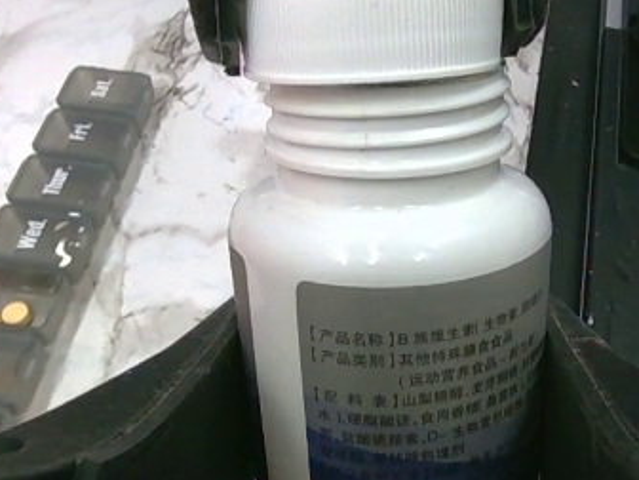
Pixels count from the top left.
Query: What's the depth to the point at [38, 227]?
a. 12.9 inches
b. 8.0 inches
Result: a. 12.9 inches
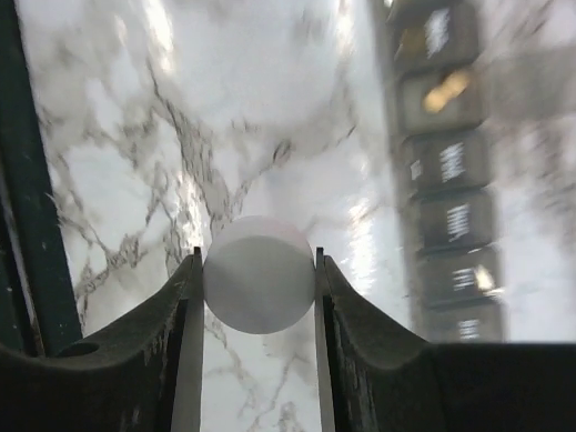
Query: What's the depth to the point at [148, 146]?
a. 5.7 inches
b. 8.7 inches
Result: b. 8.7 inches
